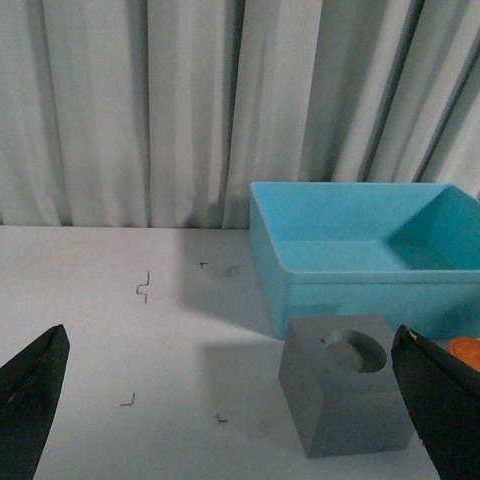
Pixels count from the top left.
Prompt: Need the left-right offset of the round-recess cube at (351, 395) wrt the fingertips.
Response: right by 11.6cm

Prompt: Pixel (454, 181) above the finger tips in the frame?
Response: yes

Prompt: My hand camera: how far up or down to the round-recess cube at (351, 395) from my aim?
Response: down by 17.8cm

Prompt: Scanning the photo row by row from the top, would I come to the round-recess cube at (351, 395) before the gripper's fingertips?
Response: no

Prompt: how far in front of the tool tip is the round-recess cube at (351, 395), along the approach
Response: about 12.5cm

